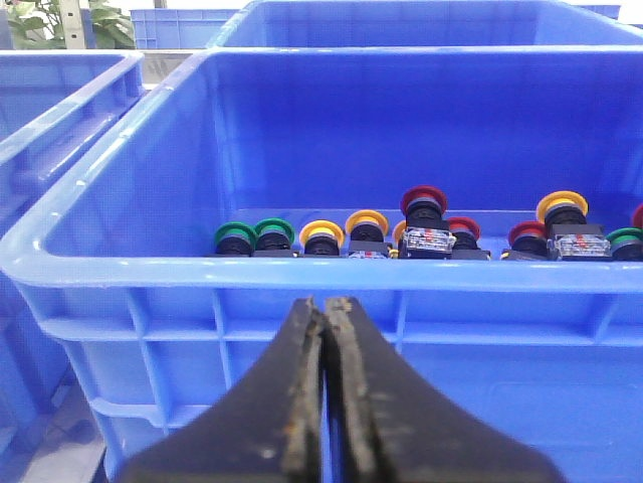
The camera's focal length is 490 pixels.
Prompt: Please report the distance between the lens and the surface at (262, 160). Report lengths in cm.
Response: 46.9cm.

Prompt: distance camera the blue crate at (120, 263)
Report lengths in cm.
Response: 17.1cm.

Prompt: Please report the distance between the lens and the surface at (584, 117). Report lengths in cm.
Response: 45.0cm.

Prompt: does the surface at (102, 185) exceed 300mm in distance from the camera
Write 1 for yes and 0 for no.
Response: 0

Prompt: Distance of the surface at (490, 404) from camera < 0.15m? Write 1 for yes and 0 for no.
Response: 0

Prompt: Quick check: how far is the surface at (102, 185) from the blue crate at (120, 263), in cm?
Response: 8.3cm.

